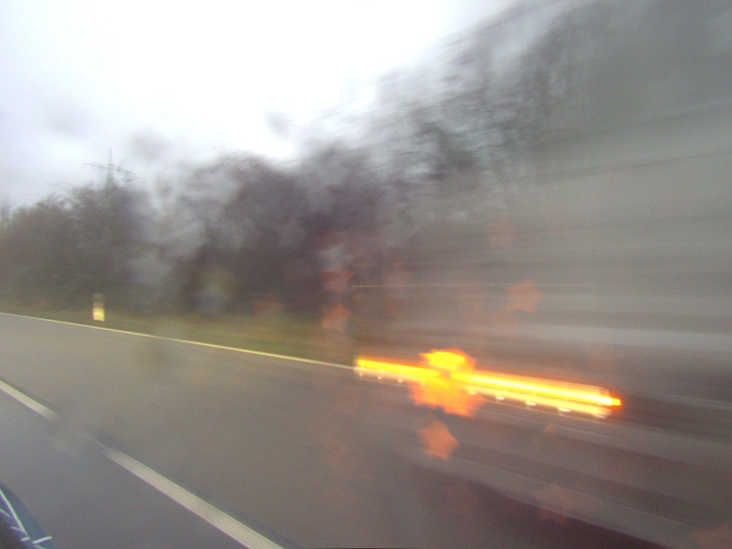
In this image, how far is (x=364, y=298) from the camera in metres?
13.7

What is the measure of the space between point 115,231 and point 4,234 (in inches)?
862

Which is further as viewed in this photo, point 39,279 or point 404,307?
point 39,279

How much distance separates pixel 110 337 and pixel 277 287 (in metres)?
5.66

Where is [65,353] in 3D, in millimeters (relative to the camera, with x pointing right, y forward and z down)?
(-6604, 10041, 1682)

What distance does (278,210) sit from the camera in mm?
17321

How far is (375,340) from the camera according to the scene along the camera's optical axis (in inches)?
436

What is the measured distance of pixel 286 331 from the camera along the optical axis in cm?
1320

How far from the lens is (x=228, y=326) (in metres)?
14.7

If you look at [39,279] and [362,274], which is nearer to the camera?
[362,274]

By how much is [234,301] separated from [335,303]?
17.2 ft

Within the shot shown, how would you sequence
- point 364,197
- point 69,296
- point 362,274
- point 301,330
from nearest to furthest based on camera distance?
point 301,330, point 364,197, point 362,274, point 69,296

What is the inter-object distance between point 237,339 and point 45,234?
119ft

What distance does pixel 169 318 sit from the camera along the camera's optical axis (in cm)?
1818

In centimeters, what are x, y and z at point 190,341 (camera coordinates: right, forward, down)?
(-444, 1152, 163)

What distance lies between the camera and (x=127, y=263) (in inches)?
990

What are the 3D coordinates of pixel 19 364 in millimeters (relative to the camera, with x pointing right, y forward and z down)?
(-6634, 8754, 1673)

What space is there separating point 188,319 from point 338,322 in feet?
25.1

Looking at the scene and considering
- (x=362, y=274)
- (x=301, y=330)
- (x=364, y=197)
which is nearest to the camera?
(x=301, y=330)

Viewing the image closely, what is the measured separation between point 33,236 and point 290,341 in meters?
35.6

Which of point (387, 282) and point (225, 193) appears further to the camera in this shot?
point (225, 193)

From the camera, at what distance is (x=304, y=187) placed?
1631 centimetres

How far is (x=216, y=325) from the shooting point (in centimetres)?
1483
